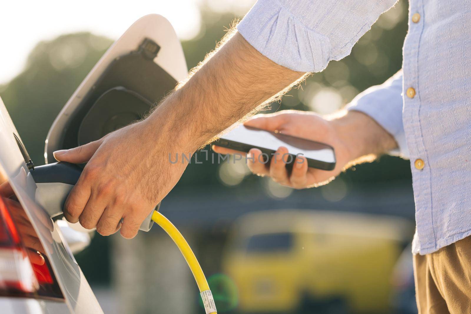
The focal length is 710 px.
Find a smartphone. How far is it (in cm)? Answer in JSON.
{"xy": [276, 141], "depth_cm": 84.7}
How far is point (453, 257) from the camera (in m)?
0.697
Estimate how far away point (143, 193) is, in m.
0.686
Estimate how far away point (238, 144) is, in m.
0.823
